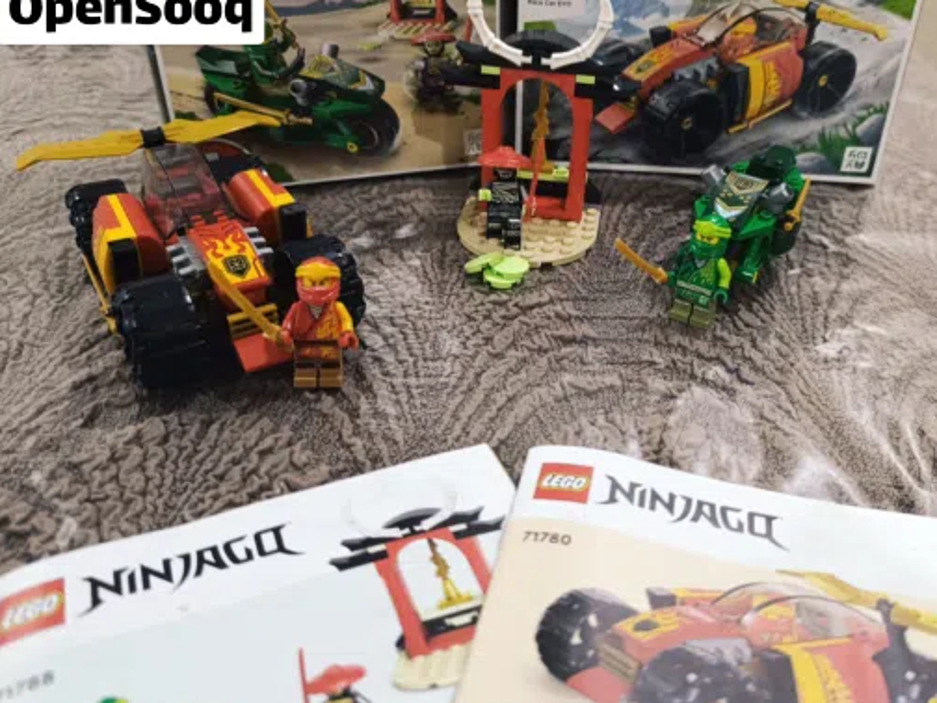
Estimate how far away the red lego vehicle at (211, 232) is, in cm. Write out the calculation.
Edges: (18, 158), (341, 382)
Physical size: about 14.2 cm
Size in pixels = sqrt((341 - 18)^2 + (382 - 158)^2) = 393 px
Focal length: about 820 px
Distance from the camera = focal length * physical size / size in pixels = 820 * 14.2 / 393 = 29.6 cm
